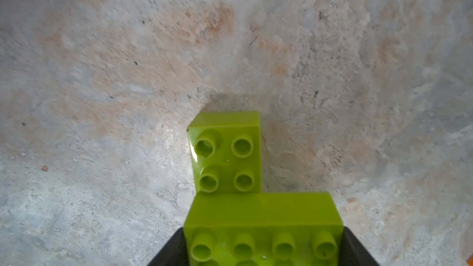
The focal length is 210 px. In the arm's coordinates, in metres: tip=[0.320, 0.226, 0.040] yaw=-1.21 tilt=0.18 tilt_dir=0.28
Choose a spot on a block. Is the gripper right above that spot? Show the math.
Block: pixel (258, 239)
Spot straight below the gripper: (261, 235)
Offset right in the picture ≈ -0.002 m
Offset up in the picture ≈ 0.007 m
Picture right, in the arm's axes = (cos(yaw), sin(yaw)) = (cos(-1.21), sin(-1.21)) = (0.353, -0.936)
Picture up, in the arm's axes = (-sin(yaw), cos(yaw)) = (0.936, 0.353)
Move = offset right × picture right + offset up × picture up = -0.002 × (0.353, -0.936) + 0.007 × (0.936, 0.353) = (0.006, 0.004) m
New position = tip + move = (0.320, 0.226) + (0.006, 0.004) = (0.326, 0.230) m
Distance to move = √(0.006² + 0.004²) = 0.007 m
Lined up (within 0.02 m)? 0.007 < 0.02, so yes
